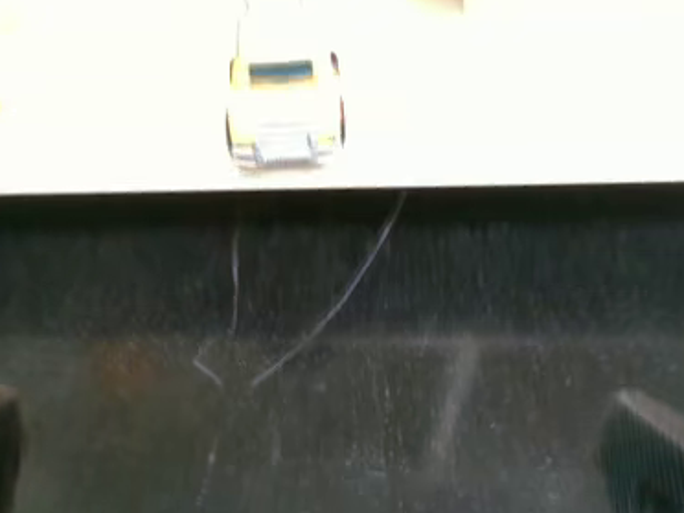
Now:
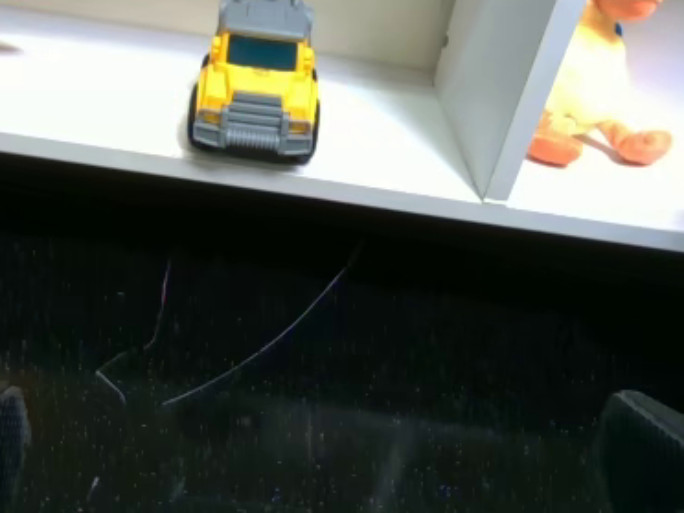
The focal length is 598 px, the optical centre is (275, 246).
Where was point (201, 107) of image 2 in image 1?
[236, 141]
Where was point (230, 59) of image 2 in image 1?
[253, 85]
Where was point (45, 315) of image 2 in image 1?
[140, 313]
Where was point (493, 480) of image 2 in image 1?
[539, 412]
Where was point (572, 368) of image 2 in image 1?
[616, 287]
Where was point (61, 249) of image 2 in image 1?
[139, 244]
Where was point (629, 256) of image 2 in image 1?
hidden
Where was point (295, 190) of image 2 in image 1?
[333, 185]
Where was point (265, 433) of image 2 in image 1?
[339, 395]
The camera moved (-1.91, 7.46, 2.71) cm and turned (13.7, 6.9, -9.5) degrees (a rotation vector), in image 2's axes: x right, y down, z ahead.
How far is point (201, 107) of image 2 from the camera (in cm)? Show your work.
In image 1: (236, 141)
Lens distortion: small
With the camera's turn undone = (236, 141) rotated by (-13.7, -6.9, 9.5) degrees = (170, 273)
Shift in y = 273 - 107 = 166 px
Pixels from centre = 273 - 246 = 27 px
Depth = (focal length * move down - pixels from centre * move ahead) / shift = (598 * 7.46 - 27 * 2.71) / 166 = (4461.08 - 73.17) / 166 = 4387.91 / 166 = 26.4 cm
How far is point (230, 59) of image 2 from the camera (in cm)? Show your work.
In image 1: (253, 85)
Lens distortion: small
With the camera's turn undone = (253, 85) rotated by (-13.7, -6.9, 9.5) degrees = (197, 223)
Shift in y = 223 - 59 = 164 px
Pixels from centre = 223 - 246 = -23 px
Depth = (focal length * move down - pixels from centre * move ahead) / shift = (598 * 7.46 - (-23) * 2.71) / 164 = (4461.08 - (-62.33)) / 164 = 4523.41 / 164 = 27.6 cm
